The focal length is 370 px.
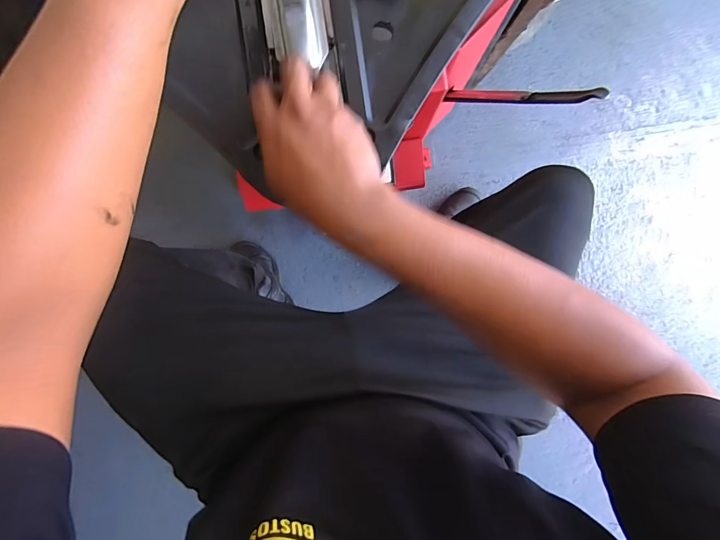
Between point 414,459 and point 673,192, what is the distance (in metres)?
1.149

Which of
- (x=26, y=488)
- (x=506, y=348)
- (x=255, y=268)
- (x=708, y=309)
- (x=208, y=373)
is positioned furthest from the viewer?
(x=708, y=309)

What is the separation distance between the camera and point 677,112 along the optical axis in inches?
39.38

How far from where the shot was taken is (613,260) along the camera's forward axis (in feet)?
3.210

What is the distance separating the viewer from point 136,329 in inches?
17.37

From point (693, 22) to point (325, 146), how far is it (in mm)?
1358

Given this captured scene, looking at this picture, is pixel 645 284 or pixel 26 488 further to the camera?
pixel 645 284

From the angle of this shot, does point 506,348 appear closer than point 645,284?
Yes

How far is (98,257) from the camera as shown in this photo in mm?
212

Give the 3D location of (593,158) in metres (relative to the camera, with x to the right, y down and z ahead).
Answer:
(0.641, -0.306, 1.002)

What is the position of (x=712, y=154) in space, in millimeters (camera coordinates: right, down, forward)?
(964, -315, 997)

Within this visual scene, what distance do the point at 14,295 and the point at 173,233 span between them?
92.5 centimetres

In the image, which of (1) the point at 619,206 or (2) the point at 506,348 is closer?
(2) the point at 506,348

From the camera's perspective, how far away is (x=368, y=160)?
279 mm

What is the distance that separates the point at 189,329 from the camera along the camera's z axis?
0.449 meters

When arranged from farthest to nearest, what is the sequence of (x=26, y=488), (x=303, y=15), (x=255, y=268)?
1. (x=255, y=268)
2. (x=303, y=15)
3. (x=26, y=488)

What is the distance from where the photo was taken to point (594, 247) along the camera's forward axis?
97.7 centimetres

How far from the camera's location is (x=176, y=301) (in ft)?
1.510

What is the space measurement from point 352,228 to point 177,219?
36.13 inches

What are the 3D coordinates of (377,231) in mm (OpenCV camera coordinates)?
(12, -27, 259)

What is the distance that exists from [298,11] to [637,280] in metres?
1.077

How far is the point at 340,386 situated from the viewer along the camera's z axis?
16.23 inches

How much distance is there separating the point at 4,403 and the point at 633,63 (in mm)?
1402
